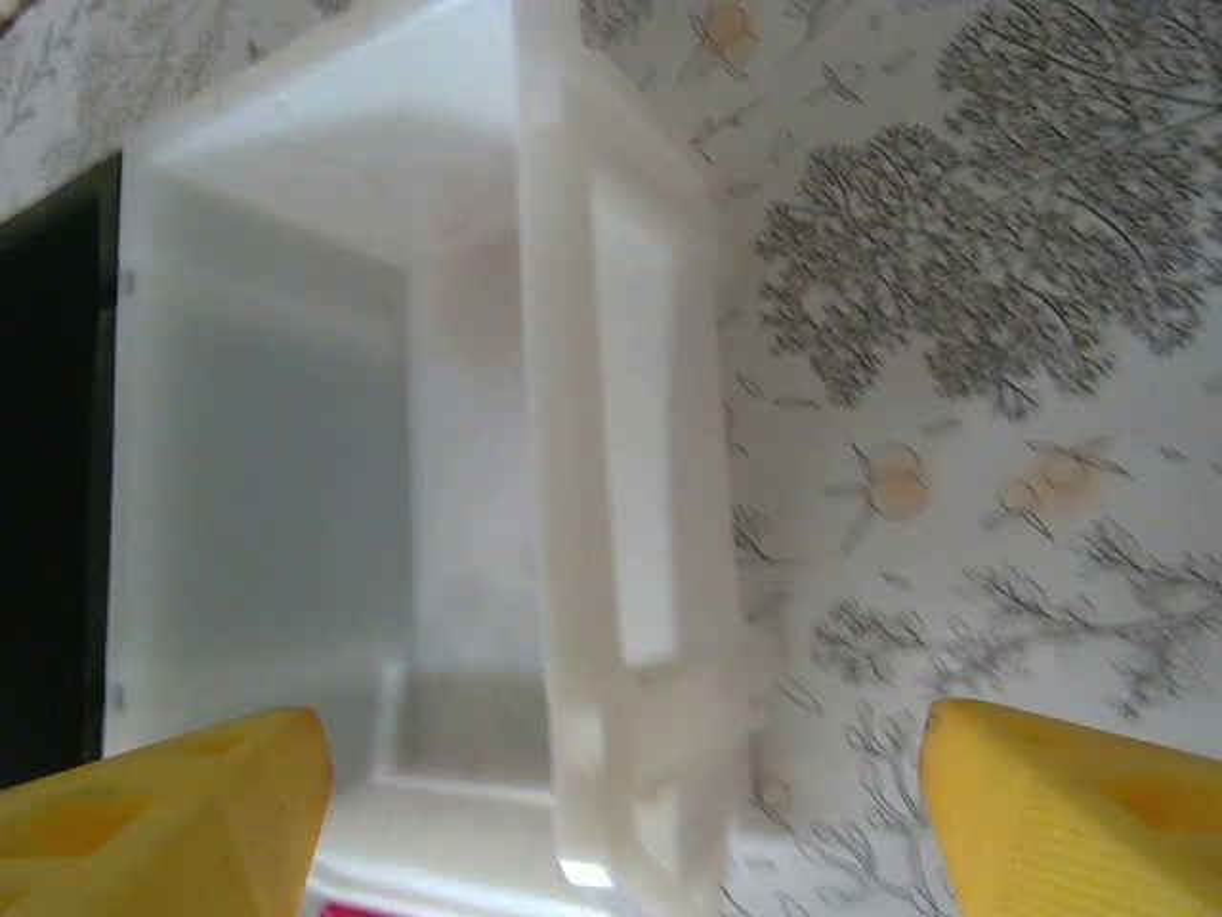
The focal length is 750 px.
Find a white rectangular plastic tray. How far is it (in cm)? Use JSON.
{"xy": [422, 501], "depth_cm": 21.6}
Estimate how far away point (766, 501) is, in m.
0.168
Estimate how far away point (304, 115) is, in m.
0.162
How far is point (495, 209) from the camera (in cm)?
20.0
